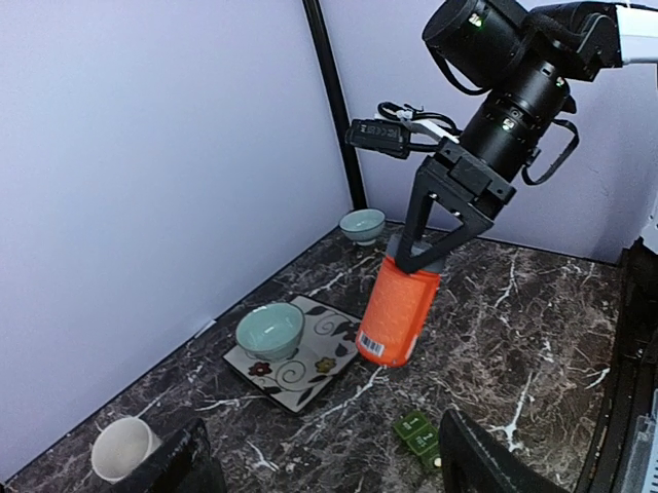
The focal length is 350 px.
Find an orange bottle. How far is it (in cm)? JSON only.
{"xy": [403, 297], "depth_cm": 26.3}
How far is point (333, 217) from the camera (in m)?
0.986
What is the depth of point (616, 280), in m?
0.500
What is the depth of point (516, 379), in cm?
42.4
